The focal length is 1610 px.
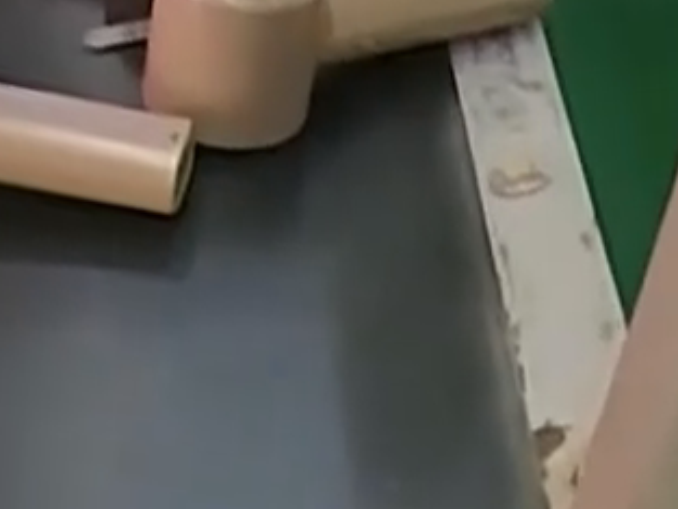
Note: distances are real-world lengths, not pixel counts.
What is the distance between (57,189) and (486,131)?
0.500 feet

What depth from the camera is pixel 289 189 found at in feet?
1.75

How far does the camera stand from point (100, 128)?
520 mm

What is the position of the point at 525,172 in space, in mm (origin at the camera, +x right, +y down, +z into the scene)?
(64, -28, 555)

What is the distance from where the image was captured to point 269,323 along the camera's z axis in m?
0.50

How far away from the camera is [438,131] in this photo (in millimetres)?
552

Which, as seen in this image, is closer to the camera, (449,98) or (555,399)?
(555,399)

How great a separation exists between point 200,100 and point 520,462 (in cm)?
17.0

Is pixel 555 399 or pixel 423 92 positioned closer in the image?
pixel 555 399

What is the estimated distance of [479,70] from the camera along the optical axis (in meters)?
0.59

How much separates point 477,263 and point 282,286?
0.07 meters

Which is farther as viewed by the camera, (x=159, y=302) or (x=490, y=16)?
(x=490, y=16)

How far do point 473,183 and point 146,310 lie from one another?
0.12m

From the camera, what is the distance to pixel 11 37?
672 mm

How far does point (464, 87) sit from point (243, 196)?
0.10 meters

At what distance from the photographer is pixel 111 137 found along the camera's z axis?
51.6 centimetres

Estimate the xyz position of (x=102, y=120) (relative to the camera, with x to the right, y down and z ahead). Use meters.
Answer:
(-0.076, -0.043, 0.522)

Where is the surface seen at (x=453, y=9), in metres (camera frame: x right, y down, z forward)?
(0.042, -0.090, 0.591)

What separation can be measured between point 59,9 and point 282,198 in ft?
0.55

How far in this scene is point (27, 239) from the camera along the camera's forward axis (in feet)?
1.68

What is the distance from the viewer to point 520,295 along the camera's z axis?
523mm
